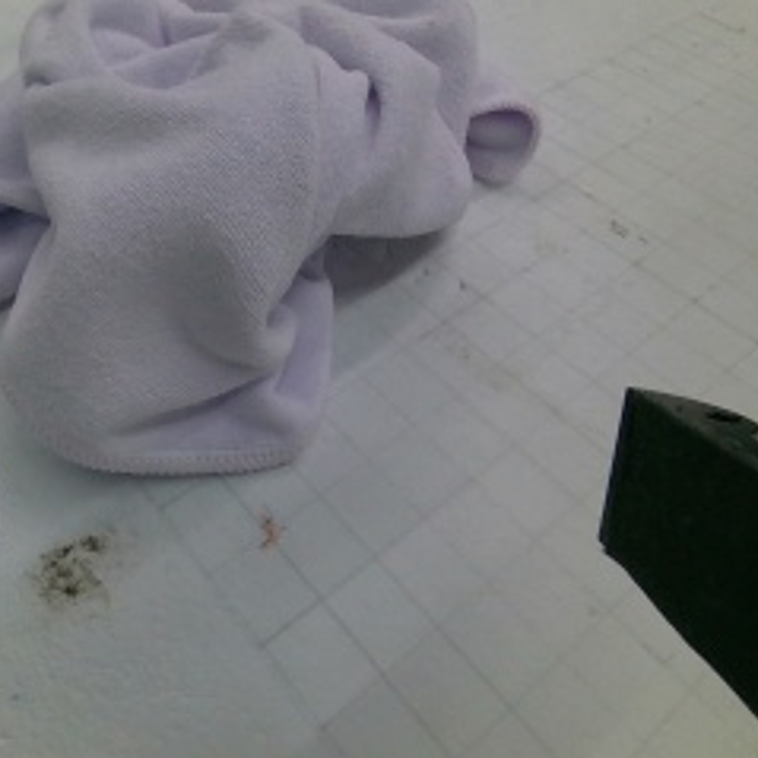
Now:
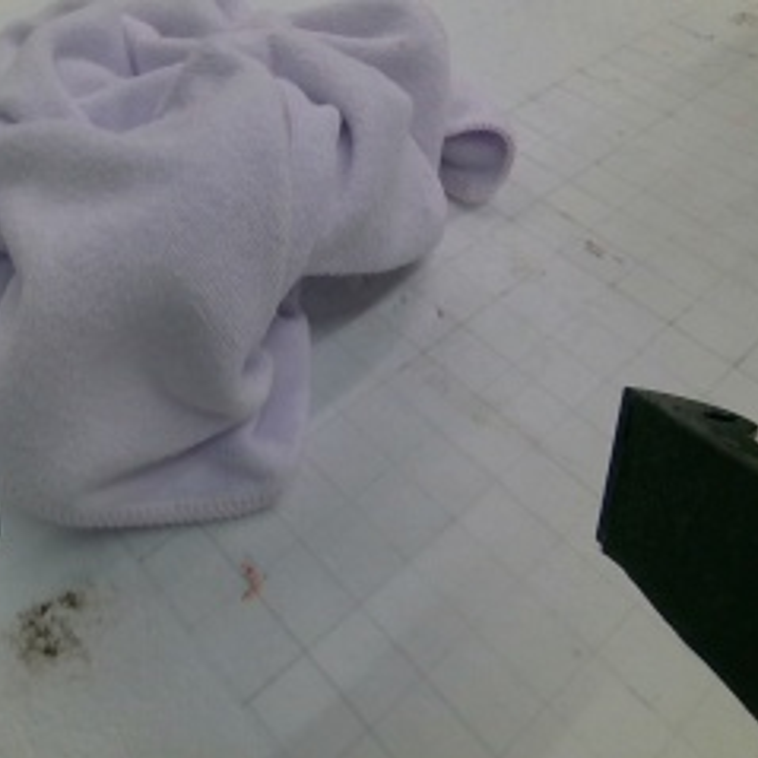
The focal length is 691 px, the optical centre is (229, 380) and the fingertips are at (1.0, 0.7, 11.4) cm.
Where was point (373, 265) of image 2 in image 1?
[398, 228]
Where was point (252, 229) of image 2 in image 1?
[280, 177]
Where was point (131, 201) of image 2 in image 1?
[164, 148]
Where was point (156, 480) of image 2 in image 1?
[179, 430]
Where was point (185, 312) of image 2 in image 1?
[213, 255]
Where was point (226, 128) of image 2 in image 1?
[258, 81]
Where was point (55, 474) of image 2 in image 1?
[82, 414]
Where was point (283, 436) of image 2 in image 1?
[305, 393]
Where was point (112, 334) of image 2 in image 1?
[142, 276]
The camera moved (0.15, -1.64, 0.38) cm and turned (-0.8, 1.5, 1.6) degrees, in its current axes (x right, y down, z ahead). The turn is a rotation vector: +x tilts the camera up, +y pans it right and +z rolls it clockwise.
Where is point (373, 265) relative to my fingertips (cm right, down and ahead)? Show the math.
Same point in image 1: (398, 228)
Lens distortion: small
With the camera's turn undone = (398, 228) rotated by (0.8, -1.5, -1.6) degrees = (375, 214)
Disparity in y = 214 - 265 = -51 px
Pixels from centre = 214 - 380 = -166 px
Depth = (focal length · move down - pixels from centre · move ahead) / disparity = (691 · (-1.64) - (-166) · 0.38) / (-51) = (-1133.24 - (-63.08)) / (-51) = -1070.16 / (-51) = 21.0 cm
Right of the camera = (x - centre x) · depth / focal length = (373 - 229) · 21.0 / 691 = 4.4 cm
Down from the camera = (y - centre y) · depth / focal length = (265 - 380) · 21.0 / 691 = -3.5 cm
Offset = (right, down, depth) - fingertips = (4.4, -3.5, 21.0) - (1.0, 0.7, 11.4) = (3.4, -4.2, 9.6) cm
Is that point where the fingertips would close? no
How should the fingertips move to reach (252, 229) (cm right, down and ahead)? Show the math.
Same point in image 1: (280, 177)
Lens distortion: small
With the camera's turn undone = (280, 177) rotated by (0.8, -1.5, -1.6) degrees = (256, 166)
Disparity in y = 166 - 229 = -63 px
Pixels from centre = 166 - 380 = -214 px
Depth = (focal length · move down - pixels from centre · move ahead) / disparity = (691 · (-1.64) - (-214) · 0.38) / (-63) = (-1133.24 - (-81.32)) / (-63) = -1051.92 / (-63) = 16.7 cm
Right of the camera = (x - centre x) · depth / focal length = (252 - 229) · 16.7 / 691 = 0.6 cm
Down from the camera = (y - centre y) · depth / focal length = (229 - 380) · 16.7 / 691 = -3.6 cm
Offset = (right, down, depth) - fingertips = (0.6, -3.6, 16.7) - (1.0, 0.7, 11.4) = (-0.4, -4.3, 5.3) cm
Is that point where the fingertips would close? no
